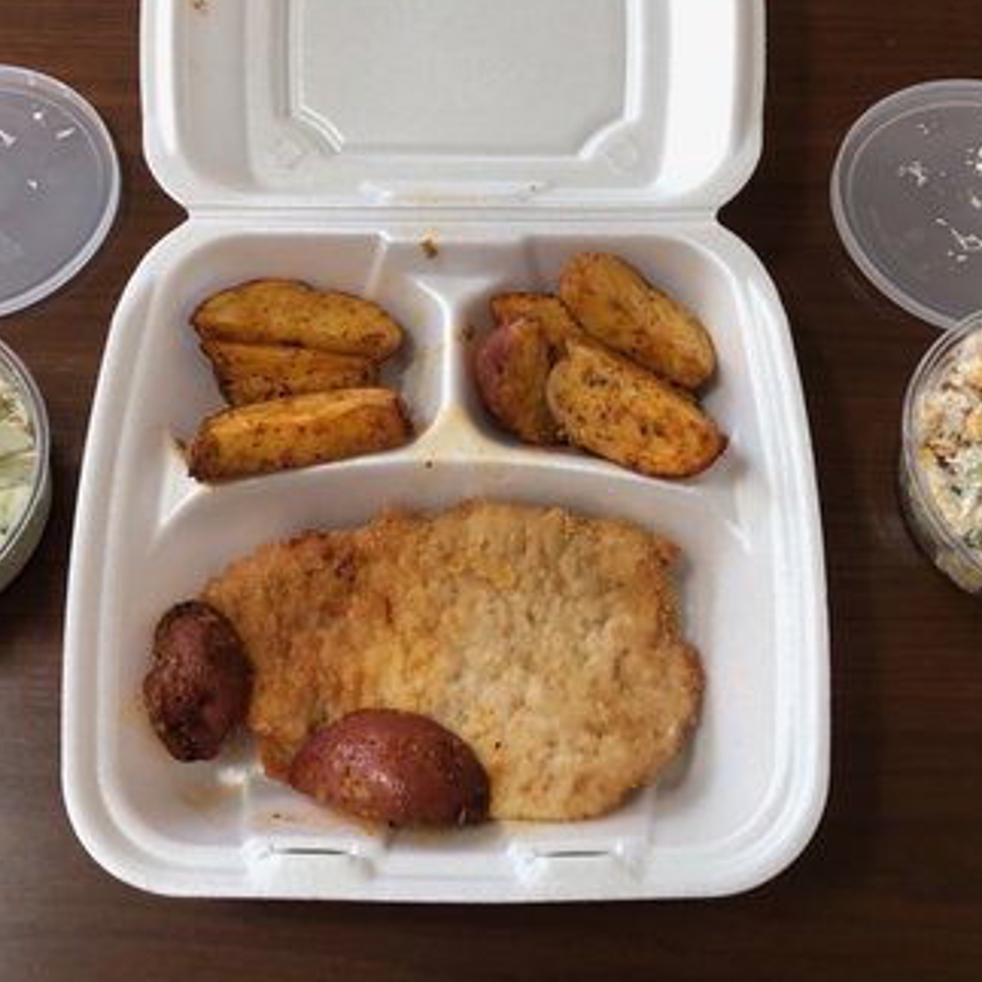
<question>From this vantage point, how far off is the small red potato at x=393, y=770? (Unit: cm) Reply in plain English.</question>
<answer>Along the camera's viewing axis, the small red potato at x=393, y=770 is 50.7 cm out.</answer>
<question>Distance of the fried breaded cutlet from the lens? (Unit: cm) Reply in plain English.</question>
<answer>The distance between the lens and the fried breaded cutlet is 54.1 cm.</answer>
<question>Roughly how far is the fried breaded cutlet at x=481, y=643 from the small red potato at x=393, y=770 in the actual scene? (Unit: cm) Reply in plain English.</question>
<answer>Measured point to point, the fried breaded cutlet at x=481, y=643 and the small red potato at x=393, y=770 are 5.4 cm apart.</answer>
<question>Distance of the seasoned potato wedge at x=299, y=433 from the lens? (Unit: cm) Reply in plain English.</question>
<answer>The image puts the seasoned potato wedge at x=299, y=433 at a depth of 54.8 cm.</answer>
<question>Straight-line distance, the seasoned potato wedge at x=299, y=433 to the surface at x=785, y=795? (Unit: cm) Reply in plain English.</question>
<answer>The distance separating the seasoned potato wedge at x=299, y=433 and the surface at x=785, y=795 is roughly 18.8 cm.</answer>
<question>From the camera, how far is the surface at x=755, y=338? (Unit: cm) Reply in plain English.</question>
<answer>Seen from the camera, the surface at x=755, y=338 lies at a depth of 56.3 cm.</answer>
<question>What's the depth to the surface at x=311, y=168? (Unit: cm) Reply in plain English.</question>
<answer>From where the picture was taken, the surface at x=311, y=168 is about 59.9 cm away.</answer>
